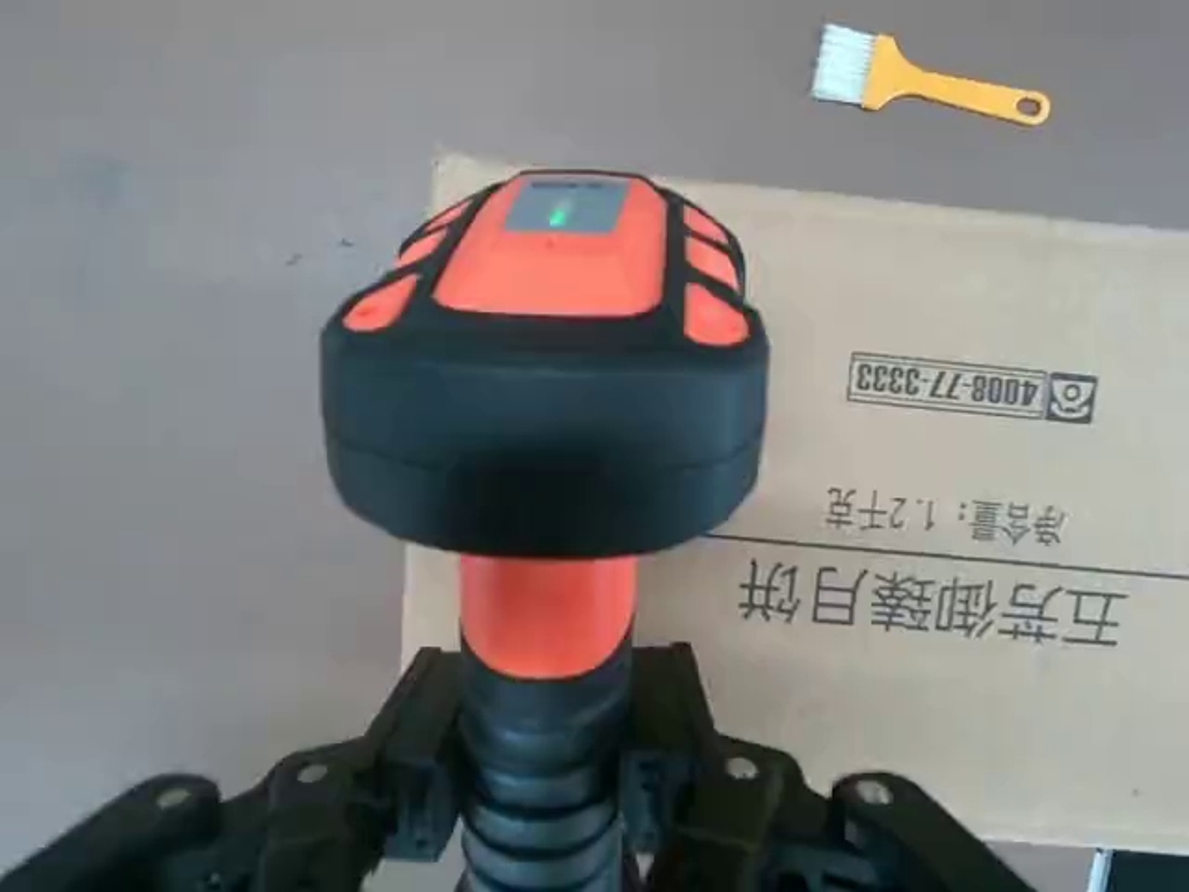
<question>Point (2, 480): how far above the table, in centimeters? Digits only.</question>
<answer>0.0</answer>
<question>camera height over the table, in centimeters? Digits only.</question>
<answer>44.6</answer>
